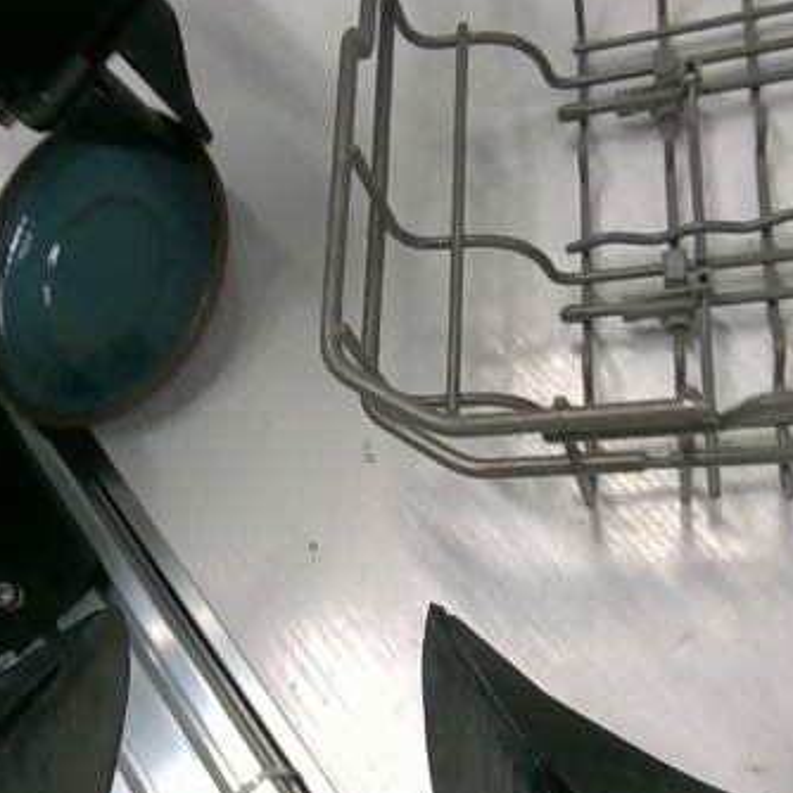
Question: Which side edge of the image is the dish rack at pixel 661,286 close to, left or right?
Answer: right

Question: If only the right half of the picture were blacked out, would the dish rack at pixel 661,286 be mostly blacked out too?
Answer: yes

